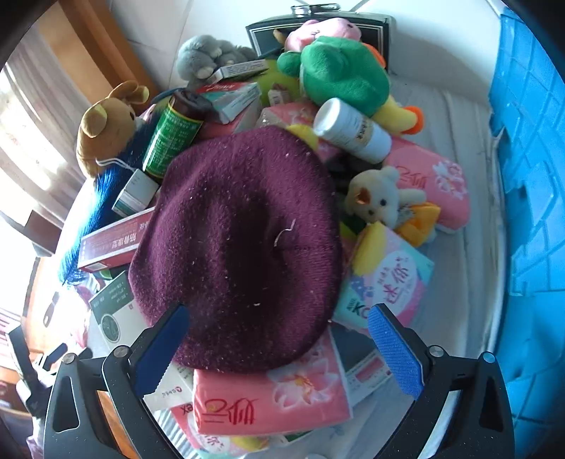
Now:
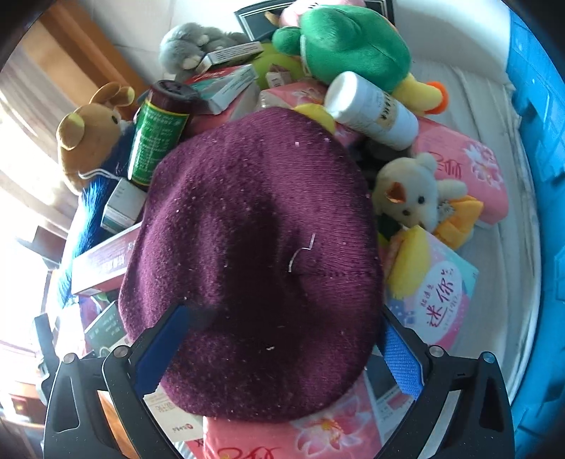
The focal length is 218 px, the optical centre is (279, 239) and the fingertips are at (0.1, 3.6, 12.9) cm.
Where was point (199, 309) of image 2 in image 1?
[204, 272]
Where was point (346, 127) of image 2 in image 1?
[329, 143]
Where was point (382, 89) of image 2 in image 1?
[362, 113]
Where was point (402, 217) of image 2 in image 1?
[368, 216]
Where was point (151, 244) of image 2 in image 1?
[166, 222]
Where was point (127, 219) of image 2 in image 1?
[140, 204]
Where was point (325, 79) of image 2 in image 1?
[317, 101]
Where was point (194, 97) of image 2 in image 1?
[208, 108]
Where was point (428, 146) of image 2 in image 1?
[397, 161]
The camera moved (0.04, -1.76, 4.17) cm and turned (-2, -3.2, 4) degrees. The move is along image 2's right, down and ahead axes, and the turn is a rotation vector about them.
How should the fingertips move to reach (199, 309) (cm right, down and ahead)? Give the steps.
Match in image 1: (204, 272)
Lens distortion: too large to triangulate
Depth ~ 11.3 cm
Right of the camera ~ -4.5 cm
Down from the camera ~ 4.0 cm
Offset = (right, down, depth) - fingertips = (-4.5, 4.0, 11.3) - (0.1, 3.6, 12.9) = (-4.6, 0.4, -1.6) cm
Between the fingers? maybe
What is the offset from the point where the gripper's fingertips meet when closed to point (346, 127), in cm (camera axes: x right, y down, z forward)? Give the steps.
Match in image 1: (329, 143)
Lens distortion: too large to triangulate
Depth ~ 15.4 cm
Right of the camera ~ 5.4 cm
Down from the camera ~ -9.1 cm
Offset = (right, down, depth) - fingertips = (5.4, -9.1, 15.4) - (0.1, 3.6, 12.9) = (5.3, -12.7, 2.5) cm
Between the fingers? no
